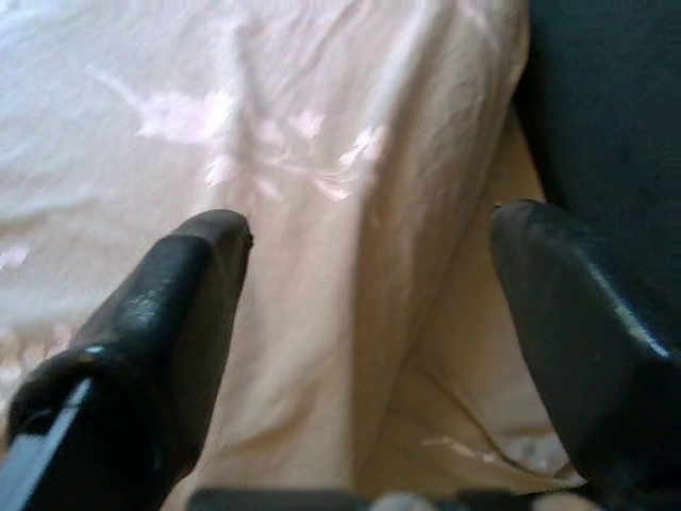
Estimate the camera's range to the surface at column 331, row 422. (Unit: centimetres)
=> ~17.9 cm.
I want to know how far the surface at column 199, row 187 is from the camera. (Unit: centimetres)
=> ~22.1 cm.
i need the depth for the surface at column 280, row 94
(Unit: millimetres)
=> ~267 mm.
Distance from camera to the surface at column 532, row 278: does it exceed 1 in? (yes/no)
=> Yes.
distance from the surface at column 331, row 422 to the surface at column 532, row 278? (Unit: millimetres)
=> ~126 mm.
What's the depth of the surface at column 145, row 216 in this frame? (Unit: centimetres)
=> ~20.8 cm.
